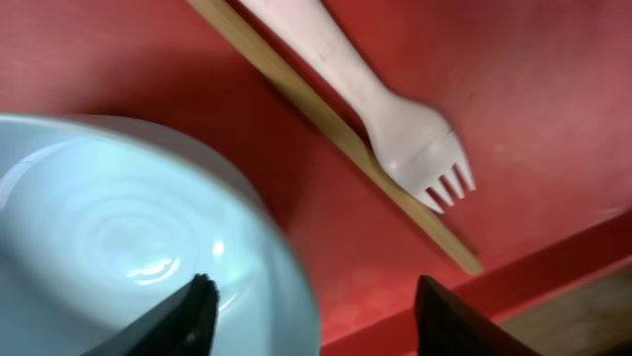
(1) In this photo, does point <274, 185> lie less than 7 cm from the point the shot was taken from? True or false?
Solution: False.
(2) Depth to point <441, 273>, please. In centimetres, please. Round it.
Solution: Roughly 15 cm from the viewpoint.
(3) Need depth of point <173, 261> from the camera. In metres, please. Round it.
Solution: I'd estimate 0.12 m.
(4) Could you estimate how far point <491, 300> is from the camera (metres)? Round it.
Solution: 0.15 m or so.
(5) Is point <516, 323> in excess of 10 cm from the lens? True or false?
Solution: True.
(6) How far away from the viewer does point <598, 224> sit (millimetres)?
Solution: Roughly 150 mm.
